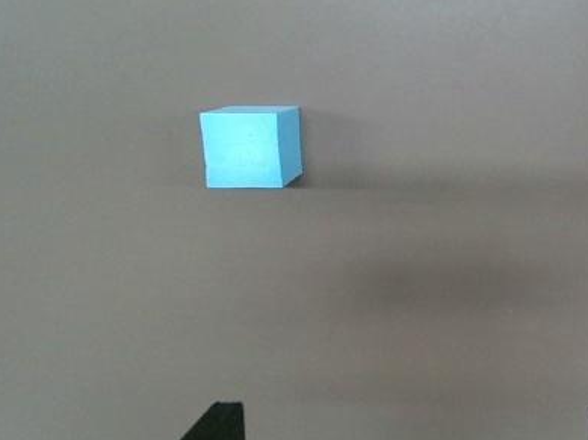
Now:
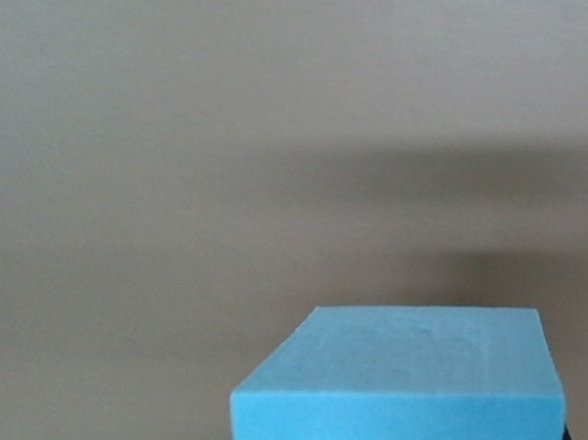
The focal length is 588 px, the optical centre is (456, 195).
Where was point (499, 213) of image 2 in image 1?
[408, 86]
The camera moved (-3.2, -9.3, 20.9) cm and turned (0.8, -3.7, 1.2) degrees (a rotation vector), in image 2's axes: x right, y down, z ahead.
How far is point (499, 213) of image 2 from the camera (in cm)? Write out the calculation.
In image 1: (408, 86)
Lens distortion: small
With the camera's turn undone = (408, 86) rotated by (-0.8, 3.7, -1.2) degrees = (444, 95)
Parallax in y = 95 - 213 = -118 px
Pixels from centre = 95 - 195 = -100 px
Depth = (focal length × move down - pixels from centre × move ahead) / parallax = (588 × (-9.3) - (-100) × 20.9) / (-118) = (-5468.4 - (-2090)) / (-118) = -3378.4 / (-118) = 28.6 cm
